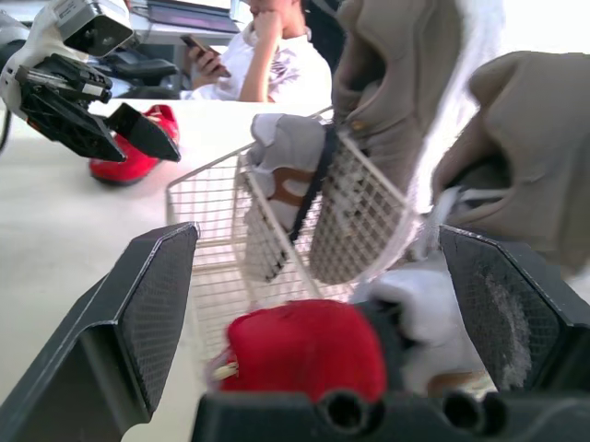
Is it the case that the spot at pixel (488, 238) lies farther from the camera than the spot at pixel (33, 86)?
No.
Tell me: the spot at pixel (157, 125) or the spot at pixel (532, 123), which is nearer the camera?
The spot at pixel (532, 123).
what depth is the spot at pixel (409, 81) at
(Unit: inches)
8.9 in.
How far does the spot at pixel (448, 97) lie from the point of view of this shot (inches)?
9.3 in.
What distance is the spot at pixel (128, 312) from the camera at (inches)?
2.4 in.
